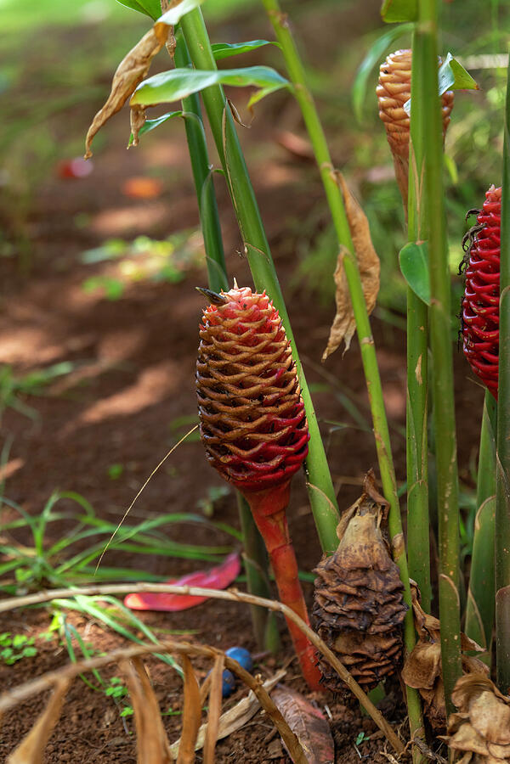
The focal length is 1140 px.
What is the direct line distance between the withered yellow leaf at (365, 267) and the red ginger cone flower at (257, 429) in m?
about 0.141 m
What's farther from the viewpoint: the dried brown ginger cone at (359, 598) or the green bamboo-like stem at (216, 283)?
the green bamboo-like stem
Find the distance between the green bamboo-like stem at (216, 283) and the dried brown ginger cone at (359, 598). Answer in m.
about 0.282 m
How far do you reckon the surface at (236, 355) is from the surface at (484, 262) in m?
about 0.184 m
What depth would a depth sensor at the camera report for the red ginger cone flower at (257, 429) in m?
about 0.805 m
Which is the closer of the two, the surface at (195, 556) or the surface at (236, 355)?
the surface at (236, 355)
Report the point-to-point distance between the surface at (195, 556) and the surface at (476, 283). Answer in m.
about 0.517 m
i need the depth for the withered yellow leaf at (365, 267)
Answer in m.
about 0.823 m
